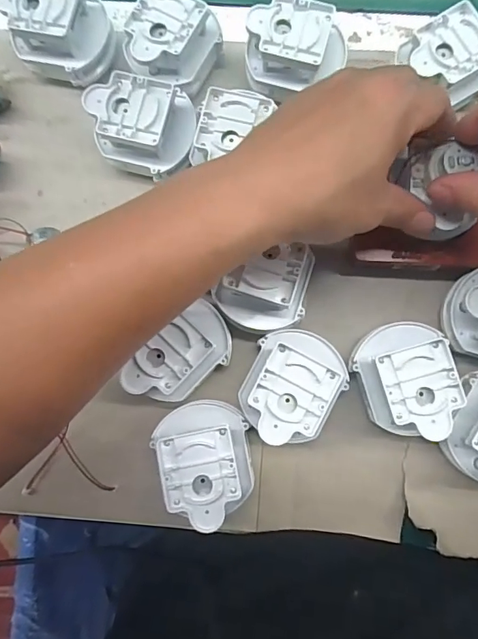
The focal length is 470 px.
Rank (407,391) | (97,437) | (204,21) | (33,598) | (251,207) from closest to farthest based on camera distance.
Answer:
1. (251,207)
2. (407,391)
3. (204,21)
4. (97,437)
5. (33,598)

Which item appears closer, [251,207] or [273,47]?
[251,207]

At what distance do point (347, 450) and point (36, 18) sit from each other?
0.363 meters

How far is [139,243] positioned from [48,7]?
23.0cm

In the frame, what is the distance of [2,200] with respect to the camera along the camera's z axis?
1.131ft

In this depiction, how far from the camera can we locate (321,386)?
10.99 inches

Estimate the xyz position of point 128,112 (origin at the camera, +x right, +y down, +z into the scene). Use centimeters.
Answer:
(-7.3, -13.6, 30.4)

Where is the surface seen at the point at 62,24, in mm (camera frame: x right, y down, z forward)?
(-118, -197, 307)

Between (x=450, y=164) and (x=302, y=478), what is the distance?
0.222 meters

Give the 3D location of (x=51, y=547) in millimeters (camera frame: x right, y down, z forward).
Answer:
(-200, 242, 509)

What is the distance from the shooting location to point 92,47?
334 mm

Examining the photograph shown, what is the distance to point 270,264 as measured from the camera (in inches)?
11.33

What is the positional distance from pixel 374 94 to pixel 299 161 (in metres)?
0.048

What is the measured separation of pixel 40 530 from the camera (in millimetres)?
501

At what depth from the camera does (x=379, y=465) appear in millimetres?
322

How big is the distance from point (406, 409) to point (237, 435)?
0.104 m

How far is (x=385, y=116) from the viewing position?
0.206 meters

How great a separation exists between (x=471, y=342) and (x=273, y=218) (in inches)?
6.95

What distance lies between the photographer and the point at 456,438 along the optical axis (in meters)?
0.293

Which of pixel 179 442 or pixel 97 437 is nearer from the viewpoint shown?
pixel 179 442

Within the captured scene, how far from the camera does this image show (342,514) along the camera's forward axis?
32.1 centimetres

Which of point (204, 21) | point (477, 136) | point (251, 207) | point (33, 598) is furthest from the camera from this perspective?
point (33, 598)

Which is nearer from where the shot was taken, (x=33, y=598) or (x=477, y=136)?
(x=477, y=136)
